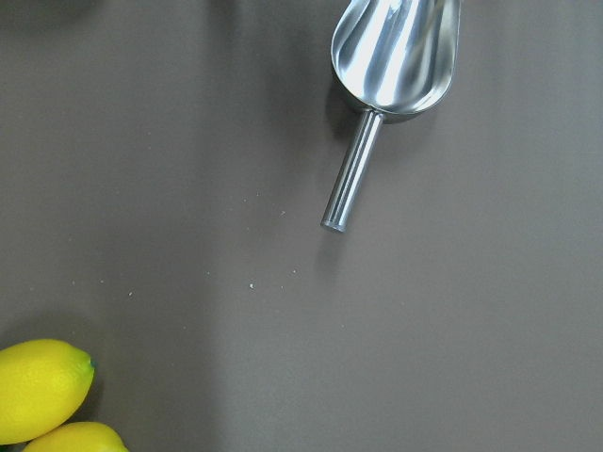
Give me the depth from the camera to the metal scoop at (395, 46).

~349mm

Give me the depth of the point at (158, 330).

~354mm

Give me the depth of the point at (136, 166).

~354mm

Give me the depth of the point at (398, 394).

~366mm

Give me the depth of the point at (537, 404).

~374mm

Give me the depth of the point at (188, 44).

~359mm

